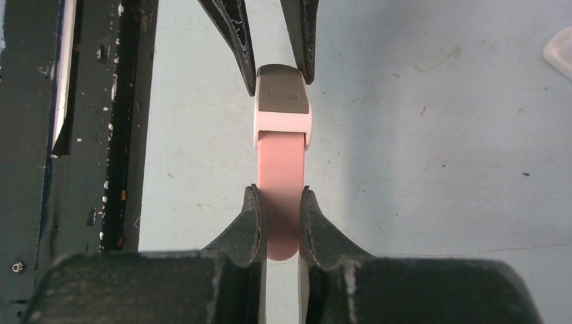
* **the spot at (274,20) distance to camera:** 258 millimeters.
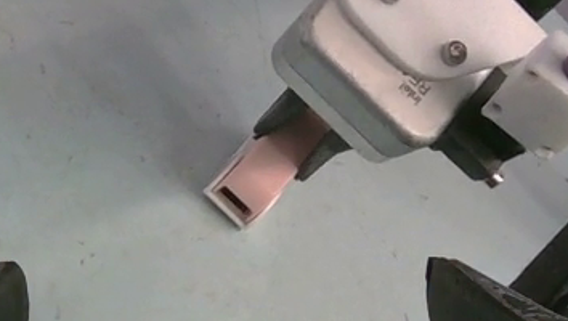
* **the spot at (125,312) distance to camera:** 268 millimeters.
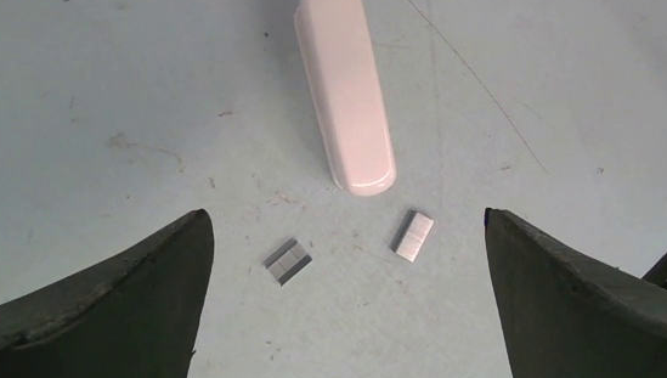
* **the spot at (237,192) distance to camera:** 284 millimeters.
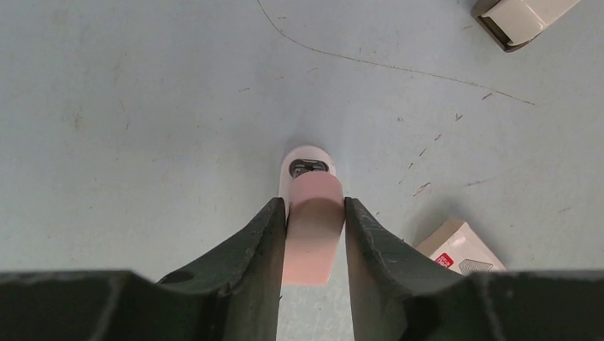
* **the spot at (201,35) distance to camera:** 176 millimeters.
